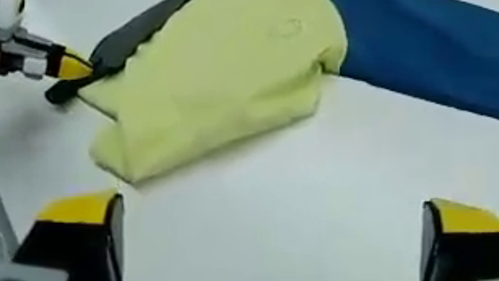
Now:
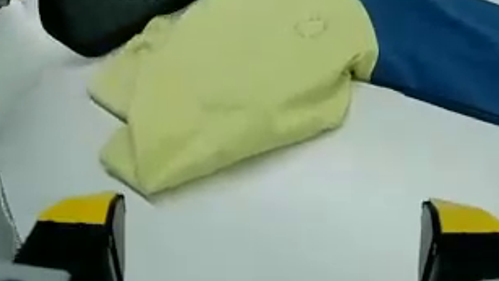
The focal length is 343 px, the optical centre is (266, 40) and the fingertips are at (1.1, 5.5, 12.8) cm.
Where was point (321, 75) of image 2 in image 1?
[294, 70]
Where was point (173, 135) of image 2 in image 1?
[158, 129]
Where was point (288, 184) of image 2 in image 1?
[266, 171]
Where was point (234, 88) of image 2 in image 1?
[215, 85]
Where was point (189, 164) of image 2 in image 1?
[171, 153]
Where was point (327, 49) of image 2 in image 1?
[301, 47]
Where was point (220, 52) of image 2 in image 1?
[202, 53]
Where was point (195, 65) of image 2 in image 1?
[179, 66]
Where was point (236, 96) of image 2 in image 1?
[217, 92]
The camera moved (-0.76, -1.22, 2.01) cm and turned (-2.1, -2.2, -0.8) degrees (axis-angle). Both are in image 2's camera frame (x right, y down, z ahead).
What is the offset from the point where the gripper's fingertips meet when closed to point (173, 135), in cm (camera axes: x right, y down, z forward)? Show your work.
Match in image 1: (158, 129)
Lens distortion: small
Corrected for the turn = (158, 129) rotated by (2.1, 2.2, 0.8) degrees = (172, 113)
Disparity in y = 113 - 135 = -22 px
Pixels from centre = 113 - 40 = 73 px
Depth = (focal length × move down - pixels from centre × move ahead) / disparity = (343 × (-1.22) - 73 × 2.01) / (-22) = (-418.46 - 146.73) / (-22) = -565.19 / (-22) = 25.7 cm
Right of the camera ≈ -7.4 cm
Down from the camera ≈ 7.5 cm
Offset = (right, down, depth) - fingertips = (-7.4, 7.5, 25.7) - (1.1, 5.5, 12.8) = (-8.5, 2.0, 12.9) cm
Between the fingers? no
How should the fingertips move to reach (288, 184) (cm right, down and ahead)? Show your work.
Match in image 1: (266, 171)
Lens distortion: too large to triangulate
Depth ≈ 21.3 cm
Right of the camera ≈ 1.4 cm
Down from the camera ≈ 9.5 cm
Offset = (right, down, depth) - fingertips = (1.4, 9.5, 21.3) - (1.1, 5.5, 12.8) = (0.3, 4.0, 8.5) cm
Between the fingers? no
